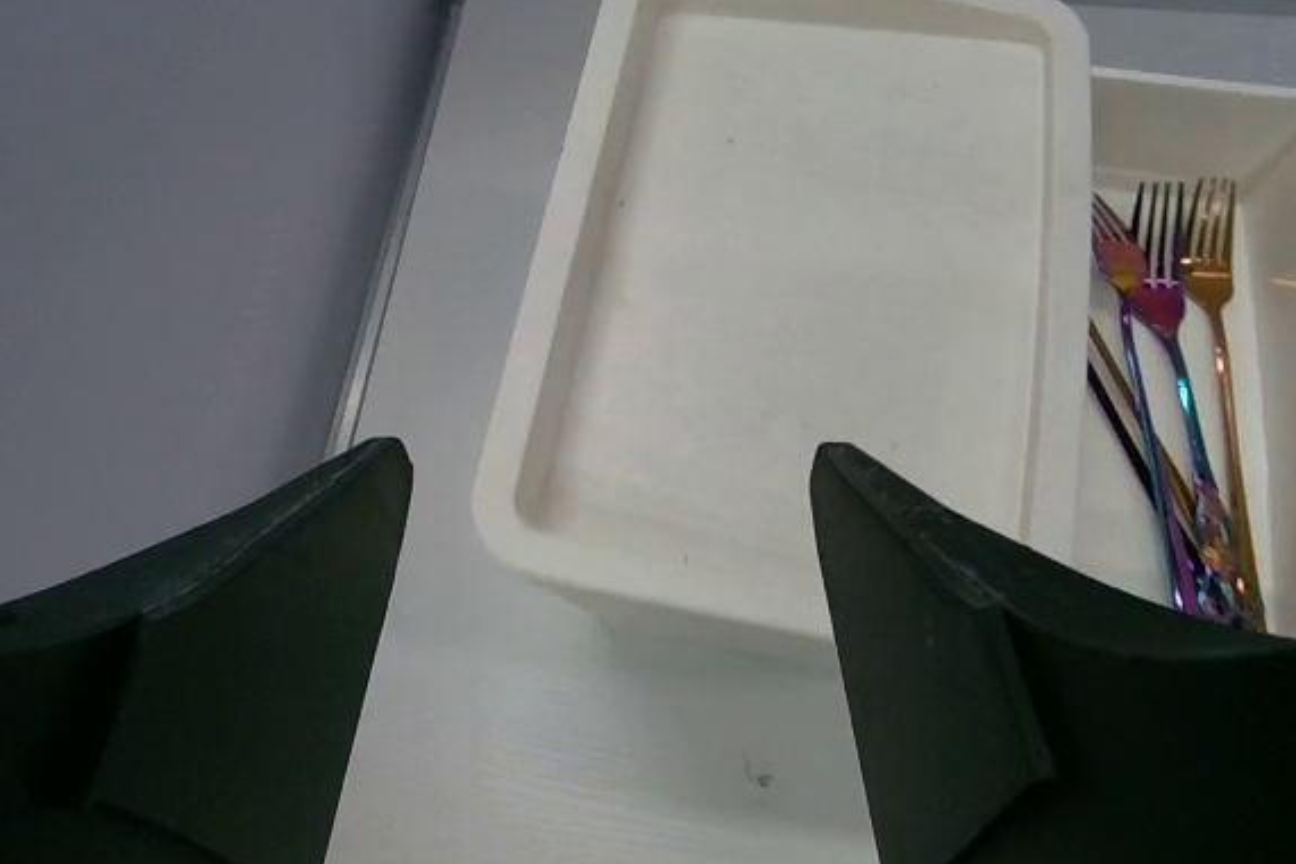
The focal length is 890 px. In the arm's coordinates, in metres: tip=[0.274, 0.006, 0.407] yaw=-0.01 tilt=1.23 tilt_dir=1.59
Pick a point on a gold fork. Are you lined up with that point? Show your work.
Gold fork: at (1213, 205)
Spot straight below the gripper: (662, 562)
Gap right in the image ≈ 0.249 m
Gap up in the image ≈ 0.169 m
Image right, in the arm's axes = (cos(yaw), sin(yaw)) = (cos(-0.01), sin(-0.01)) = (1.000, -0.010)
Image up, in the arm's axes = (-sin(yaw), cos(yaw)) = (0.010, 1.000)
Move = gap right * image right + gap up * image up = 0.249 * (1.000, -0.010) + 0.169 * (0.010, 1.000) = (0.251, 0.167) m
Target = tip + move = (0.274, 0.006) + (0.251, 0.167) = (0.525, 0.173) m
Length of the move = sqrt(0.251^2 + 0.167^2) = 0.301 m
Lined up (within 0.02 m)? 0.301 >= 0.02, so no
